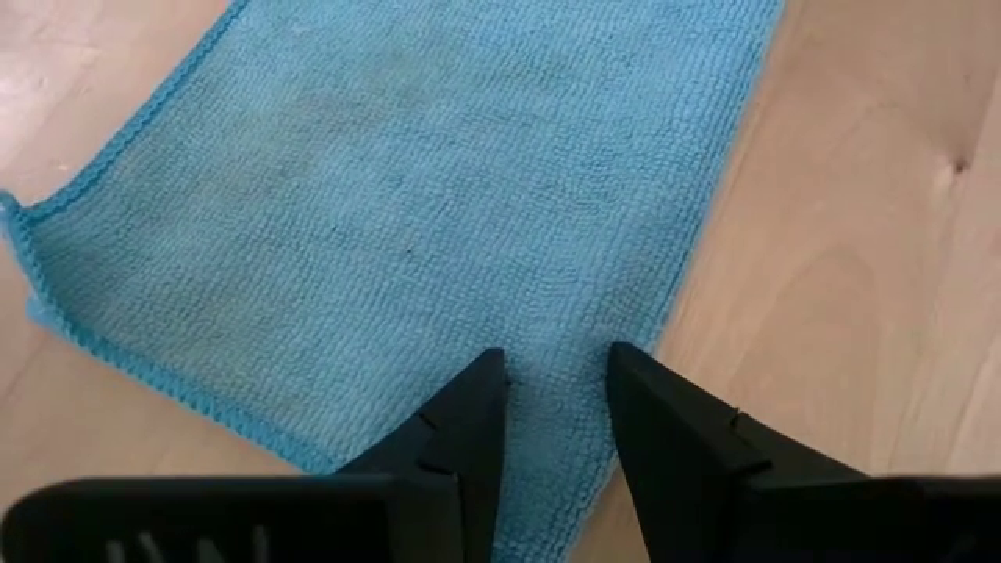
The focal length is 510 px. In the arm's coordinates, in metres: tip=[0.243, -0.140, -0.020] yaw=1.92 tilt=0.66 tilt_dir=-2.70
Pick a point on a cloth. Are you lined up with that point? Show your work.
Cloth: at (405, 204)
Spot straight below the gripper: (551, 374)
Gap right in the image ≈ -0.033 m
Gap up in the image ≈ 0.040 m
Image right, in the arm's axes = (cos(yaw), sin(yaw)) = (cos(1.92), sin(1.92)) = (-0.342, 0.940)
Image up, in the arm's axes = (-sin(yaw), cos(yaw)) = (-0.940, -0.342)
Move = gap right * image right + gap up * image up = -0.033 * (-0.342, 0.940) + 0.040 * (-0.940, -0.342) = (-0.026, -0.045) m
New position = tip + move = (0.243, -0.140) + (-0.026, -0.045) = (0.217, -0.185) m
Distance to move = sqrt((-0.026)^2 + (-0.045)^2) = 0.052 m
Lined up (within 0.02 m)? 0.052 >= 0.02, so no
